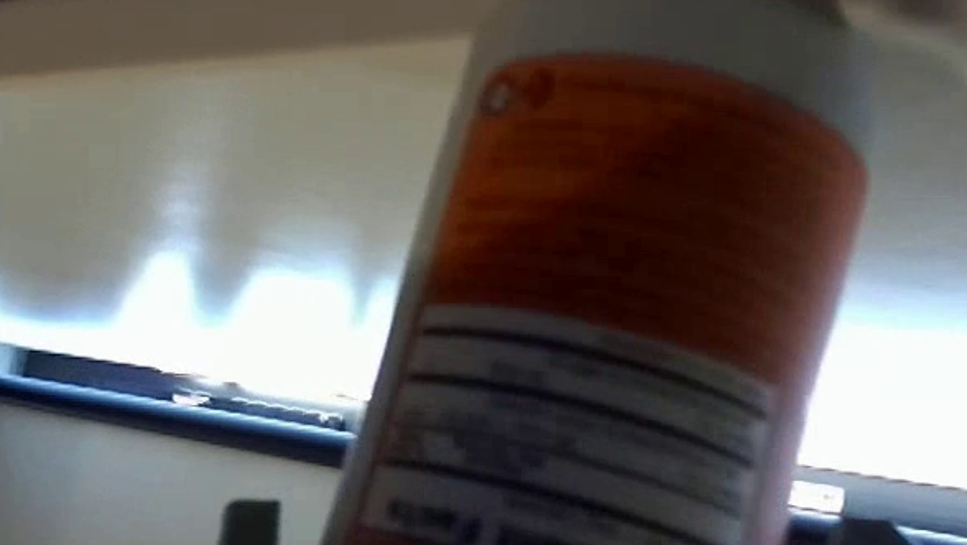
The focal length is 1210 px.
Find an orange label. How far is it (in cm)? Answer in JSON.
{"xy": [568, 534], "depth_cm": 13.0}
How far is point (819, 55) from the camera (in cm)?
13.6
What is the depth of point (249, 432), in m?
0.67
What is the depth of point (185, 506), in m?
0.70
